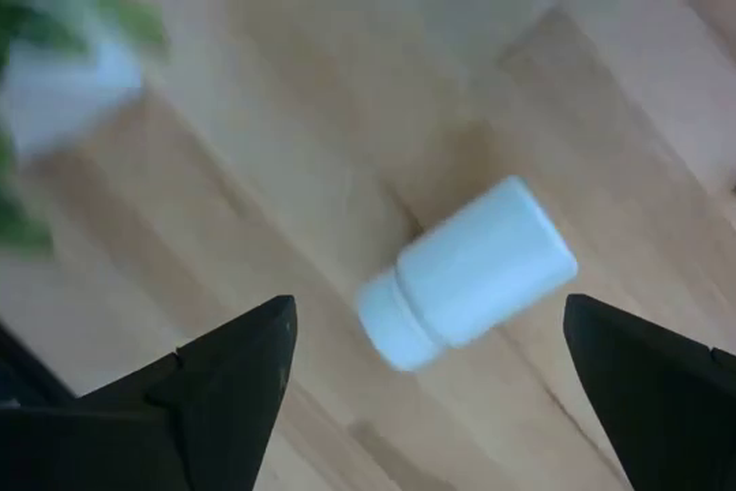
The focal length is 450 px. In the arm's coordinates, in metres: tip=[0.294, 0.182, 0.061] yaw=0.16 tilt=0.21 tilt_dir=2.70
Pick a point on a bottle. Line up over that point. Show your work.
Bottle: pixel (491, 259)
Going straight down, the gripper lands at: (449, 277)
Offset right in the image: about 0.013 m
Offset up in the image: about 0.006 m
Image right, in the arm's axes = (cos(yaw), sin(yaw)) = (cos(0.16), sin(0.16)) = (0.987, 0.159)
Image up, in the arm's axes = (-sin(yaw), cos(yaw)) = (-0.159, 0.987)
Move = offset right * image right + offset up * image up = 0.013 * (0.987, 0.159) + 0.006 * (-0.159, 0.987) = (0.012, 0.008) m
Target = tip + move = (0.294, 0.182) + (0.012, 0.008) = (0.306, 0.190) m
Distance to move = sqrt(0.012^2 + 0.008^2) = 0.014 m
Lined up to begin with (within 0.02 m)? 0.014 < 0.02, so yes
